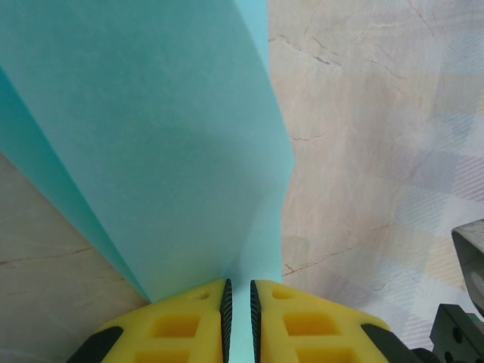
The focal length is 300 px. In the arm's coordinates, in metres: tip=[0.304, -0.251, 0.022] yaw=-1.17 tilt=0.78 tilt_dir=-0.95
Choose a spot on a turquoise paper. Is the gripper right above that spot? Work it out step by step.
Turquoise paper: at (151, 151)
Spot straight below the gripper: (231, 288)
Gap right in the image ≈ -0.023 m
Gap up in the image ≈ 0.048 m
Image right, in the arm's axes = (cos(yaw), sin(yaw)) = (cos(-1.17), sin(-1.17)) = (0.390, -0.921)
Image up, in the arm's axes = (-sin(yaw), cos(yaw)) = (0.921, 0.390)
Move = gap right · image right + gap up · image up = -0.023 · (0.390, -0.921) + 0.048 · (0.921, 0.390) = (0.035, 0.040) m
Target = tip + move = (0.304, -0.251) + (0.035, 0.040) = (0.339, -0.211) m
Length of the move = √(0.035² + 0.040²) = 0.053 m
Lined up (within 0.02 m)? 0.053 ≥ 0.02, so no
